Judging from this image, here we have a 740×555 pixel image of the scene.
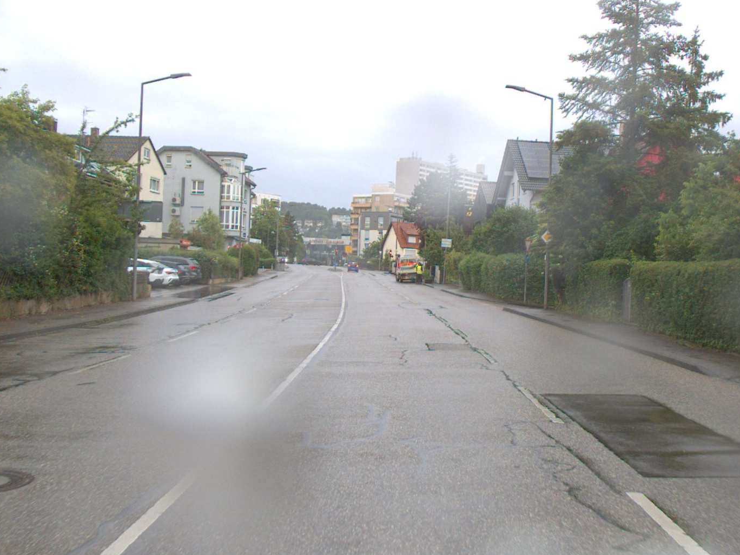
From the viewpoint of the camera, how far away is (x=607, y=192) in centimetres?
3104

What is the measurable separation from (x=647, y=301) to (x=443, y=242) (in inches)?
1936

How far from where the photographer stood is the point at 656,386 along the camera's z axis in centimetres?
1195

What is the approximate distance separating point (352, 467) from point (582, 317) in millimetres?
22011

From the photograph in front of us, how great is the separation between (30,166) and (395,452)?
18438 millimetres

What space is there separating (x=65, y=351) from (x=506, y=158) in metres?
56.2

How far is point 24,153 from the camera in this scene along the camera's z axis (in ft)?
76.6

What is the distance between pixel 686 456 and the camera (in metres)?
7.35

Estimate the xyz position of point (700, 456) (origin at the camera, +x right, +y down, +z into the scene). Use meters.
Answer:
(2.83, 1.46, 7.32)

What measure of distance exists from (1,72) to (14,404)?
1412 centimetres

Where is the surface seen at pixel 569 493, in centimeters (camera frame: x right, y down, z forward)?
(144, 148, 623)

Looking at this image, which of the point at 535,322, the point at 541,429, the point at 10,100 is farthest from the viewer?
the point at 535,322

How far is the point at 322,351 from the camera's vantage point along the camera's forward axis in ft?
55.5

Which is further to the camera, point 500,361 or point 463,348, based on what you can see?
point 463,348

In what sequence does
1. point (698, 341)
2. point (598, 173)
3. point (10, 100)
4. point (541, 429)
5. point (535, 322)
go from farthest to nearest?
point (598, 173) → point (535, 322) → point (10, 100) → point (698, 341) → point (541, 429)

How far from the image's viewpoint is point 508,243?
48.0 metres

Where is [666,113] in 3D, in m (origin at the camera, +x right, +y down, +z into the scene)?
(10.86, -5.73, 31.33)

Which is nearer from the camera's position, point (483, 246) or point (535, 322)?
point (535, 322)

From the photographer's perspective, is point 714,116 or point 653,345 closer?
point 653,345

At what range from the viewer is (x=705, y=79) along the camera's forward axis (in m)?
34.3

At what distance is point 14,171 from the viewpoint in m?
21.7

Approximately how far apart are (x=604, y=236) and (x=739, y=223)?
1184 cm

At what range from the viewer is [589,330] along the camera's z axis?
2181 centimetres
